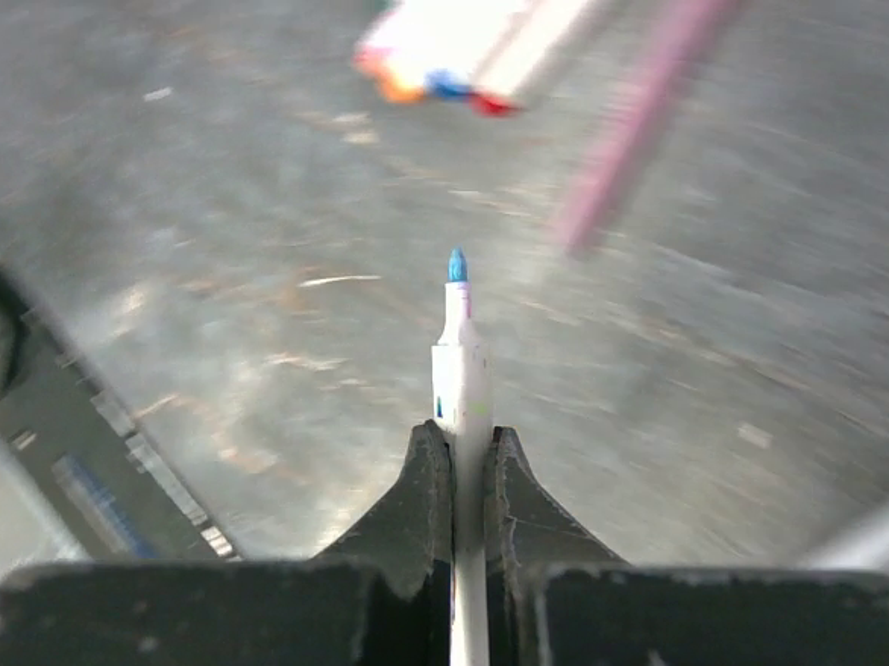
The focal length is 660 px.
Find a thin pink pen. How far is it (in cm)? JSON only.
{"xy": [651, 84], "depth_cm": 17.9}
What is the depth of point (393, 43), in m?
0.201
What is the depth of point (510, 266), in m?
0.213
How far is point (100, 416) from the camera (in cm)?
35.7
